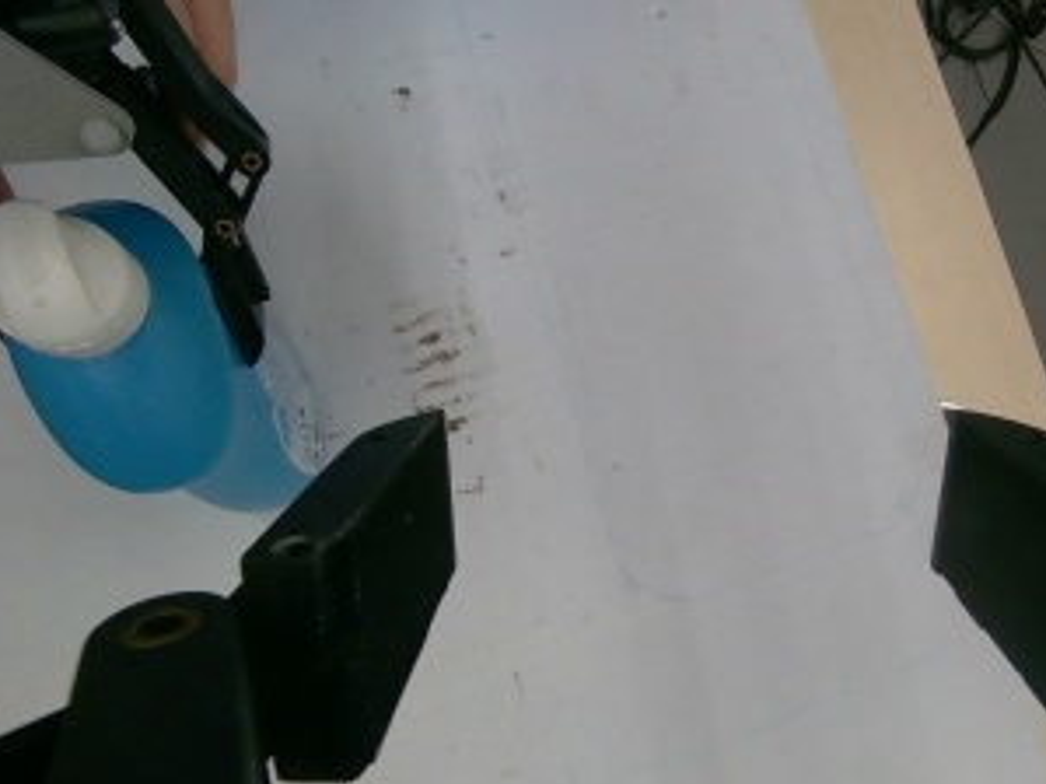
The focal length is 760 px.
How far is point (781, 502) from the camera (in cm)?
40.7
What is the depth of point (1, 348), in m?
0.348
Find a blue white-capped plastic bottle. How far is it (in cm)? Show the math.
Pixel: (159, 414)
Edges: (56, 436), (207, 291)
Apparent size = sqrt((207 - 56)**2 + (436 - 291)**2) = 209 px
Real size ~ 5.5 cm
Distance from the camera = focal length * real size / apparent size = 760 * 5.5 / 209 = 20.0 cm
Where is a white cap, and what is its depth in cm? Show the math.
Pixel: (61, 281)
Edges: (35, 348), (81, 220)
Apparent size = sqrt((81 - 35)**2 + (348 - 220)**2) = 136 px
Real size ~ 3.2 cm
Distance from the camera = focal length * real size / apparent size = 760 * 3.2 / 136 = 17.9 cm
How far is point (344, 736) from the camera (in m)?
0.072
